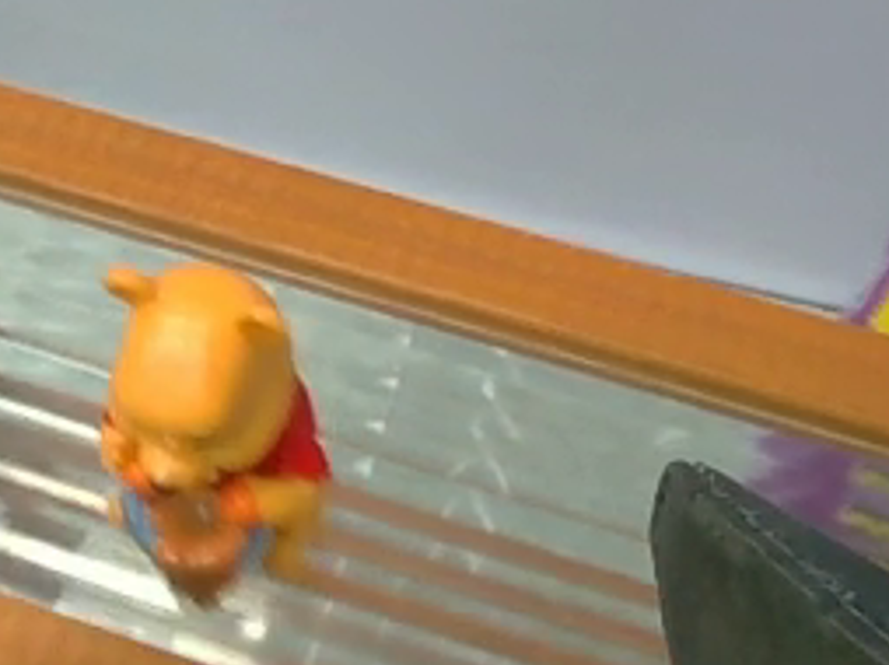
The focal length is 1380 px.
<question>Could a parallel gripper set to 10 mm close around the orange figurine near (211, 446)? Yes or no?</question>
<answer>No.</answer>
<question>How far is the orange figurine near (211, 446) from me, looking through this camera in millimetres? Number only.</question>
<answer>173</answer>
